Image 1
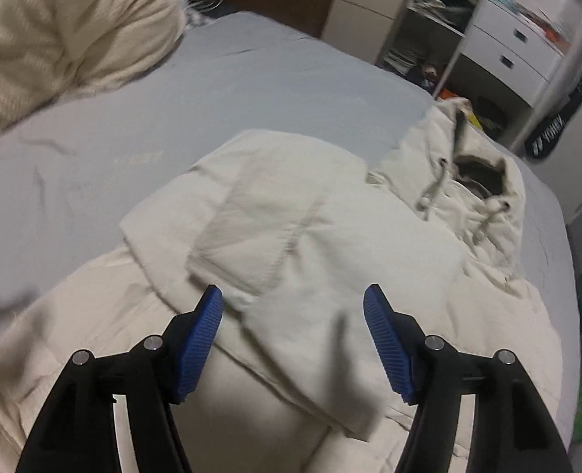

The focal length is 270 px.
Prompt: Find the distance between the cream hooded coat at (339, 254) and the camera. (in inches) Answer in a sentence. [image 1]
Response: The cream hooded coat at (339, 254) sits about 6.3 in away.

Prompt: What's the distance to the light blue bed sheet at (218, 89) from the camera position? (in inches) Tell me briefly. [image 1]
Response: Somewhere near 17.6 in.

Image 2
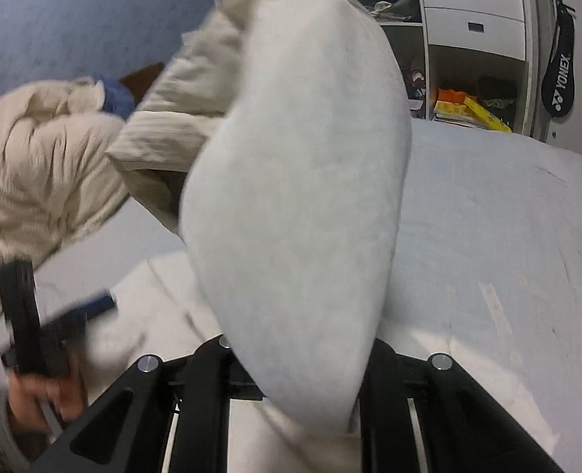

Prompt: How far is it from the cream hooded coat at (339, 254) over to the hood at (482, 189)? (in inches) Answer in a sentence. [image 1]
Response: It comes to 12.3 in.

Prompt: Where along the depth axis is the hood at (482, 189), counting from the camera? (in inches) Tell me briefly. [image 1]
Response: 12.6 in, roughly.

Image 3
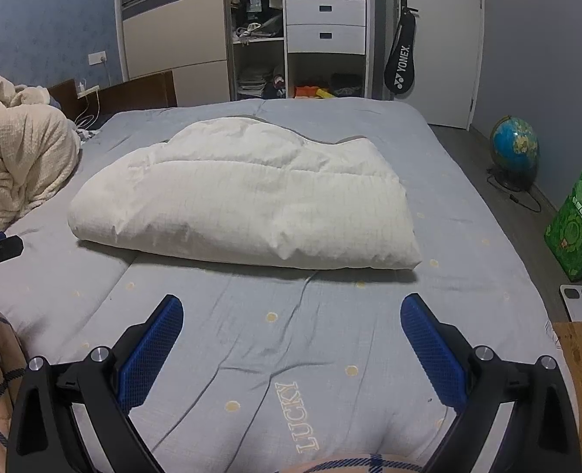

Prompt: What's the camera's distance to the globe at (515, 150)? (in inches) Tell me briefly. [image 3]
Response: Somewhere near 36.8 in.

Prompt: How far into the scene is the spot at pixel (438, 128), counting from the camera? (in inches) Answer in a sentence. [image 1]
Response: The camera is 12.8 in from the spot at pixel (438, 128).

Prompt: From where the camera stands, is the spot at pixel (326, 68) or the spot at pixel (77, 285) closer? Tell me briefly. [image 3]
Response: The spot at pixel (77, 285), it seems.

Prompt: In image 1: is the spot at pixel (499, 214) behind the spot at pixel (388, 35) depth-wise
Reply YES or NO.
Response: NO

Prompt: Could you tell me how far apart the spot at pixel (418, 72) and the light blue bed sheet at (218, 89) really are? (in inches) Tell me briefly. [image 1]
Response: ~58.7 in

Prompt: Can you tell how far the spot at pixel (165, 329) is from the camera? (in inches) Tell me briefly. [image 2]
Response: 11.5 in, roughly.

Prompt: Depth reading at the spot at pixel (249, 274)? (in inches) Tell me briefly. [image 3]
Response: Somewhere near 13.2 in.

